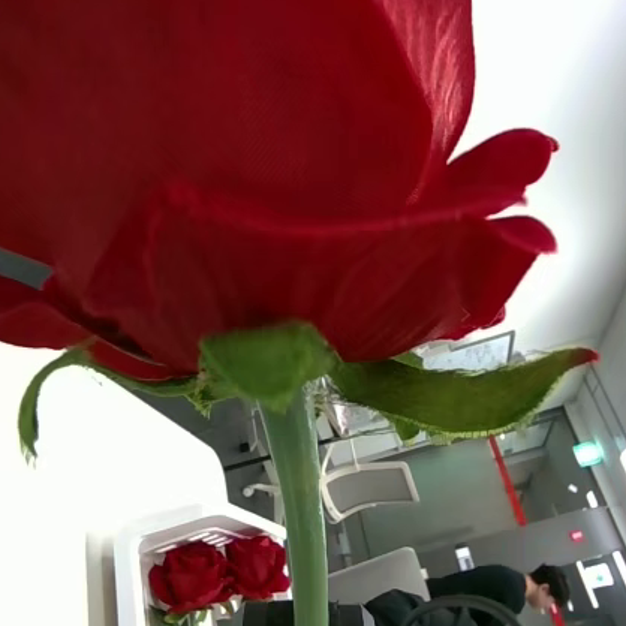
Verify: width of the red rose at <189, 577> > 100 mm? No
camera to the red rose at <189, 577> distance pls Approximately 603 mm
